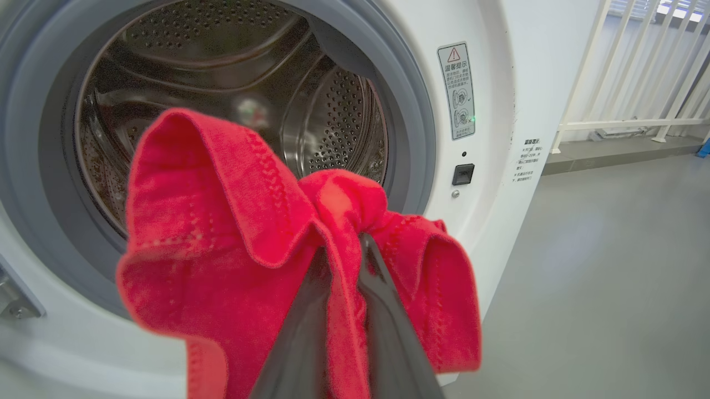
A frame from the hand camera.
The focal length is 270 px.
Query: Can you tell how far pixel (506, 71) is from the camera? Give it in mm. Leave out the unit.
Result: 207
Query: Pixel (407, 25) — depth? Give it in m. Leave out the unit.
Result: 0.179
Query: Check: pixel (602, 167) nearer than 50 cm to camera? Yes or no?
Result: no
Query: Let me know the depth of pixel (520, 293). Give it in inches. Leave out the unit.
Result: 26.6
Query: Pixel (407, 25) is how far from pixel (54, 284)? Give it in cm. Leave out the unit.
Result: 30.2
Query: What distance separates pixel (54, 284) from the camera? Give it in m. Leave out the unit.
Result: 0.180
